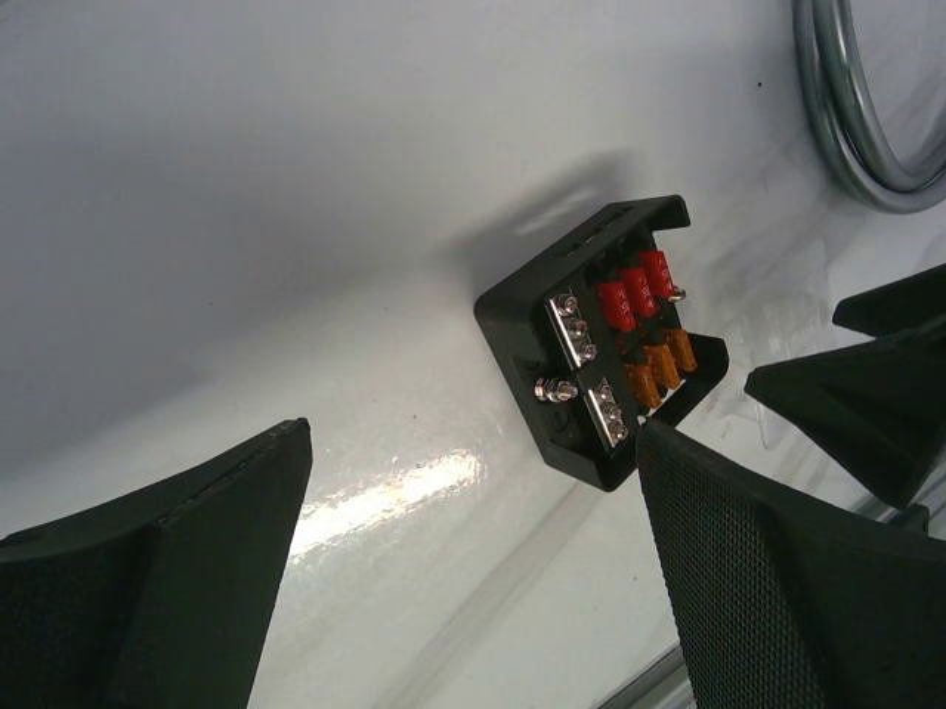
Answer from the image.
the hose horizontal offset from tool tip (cm; count left as positive) ... -22.2
required lateral move for the small red fuse at (612,294) ... right
the hose distance from lens (cm) ... 32.5
